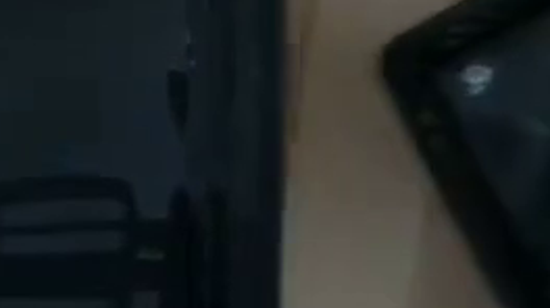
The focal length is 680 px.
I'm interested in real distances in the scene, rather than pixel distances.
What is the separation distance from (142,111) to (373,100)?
3.99 inches

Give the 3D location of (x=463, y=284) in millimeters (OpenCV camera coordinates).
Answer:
(70, 50, 264)

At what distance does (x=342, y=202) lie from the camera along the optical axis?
26.2 centimetres

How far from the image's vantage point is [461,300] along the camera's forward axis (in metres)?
0.27

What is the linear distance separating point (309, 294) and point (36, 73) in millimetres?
141

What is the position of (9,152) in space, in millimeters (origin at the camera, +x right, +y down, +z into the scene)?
(-74, -1, 181)

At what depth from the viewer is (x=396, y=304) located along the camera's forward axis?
267mm

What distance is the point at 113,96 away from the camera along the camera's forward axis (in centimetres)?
18.4

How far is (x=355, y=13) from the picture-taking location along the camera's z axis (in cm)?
25.2

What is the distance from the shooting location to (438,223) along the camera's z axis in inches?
10.30

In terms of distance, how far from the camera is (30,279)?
0.18m

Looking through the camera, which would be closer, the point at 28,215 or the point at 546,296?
the point at 28,215

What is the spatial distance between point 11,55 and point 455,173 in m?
0.16

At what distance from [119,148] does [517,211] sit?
14.8 cm

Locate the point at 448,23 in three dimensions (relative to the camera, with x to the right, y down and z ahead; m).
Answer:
(0.058, -0.044, 0.249)

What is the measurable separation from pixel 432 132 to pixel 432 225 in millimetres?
36

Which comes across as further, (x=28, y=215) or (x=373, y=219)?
(x=373, y=219)

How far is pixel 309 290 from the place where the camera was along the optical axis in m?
0.27

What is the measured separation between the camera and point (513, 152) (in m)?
0.25

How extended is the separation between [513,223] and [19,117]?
0.17 meters

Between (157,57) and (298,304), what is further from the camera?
(298,304)
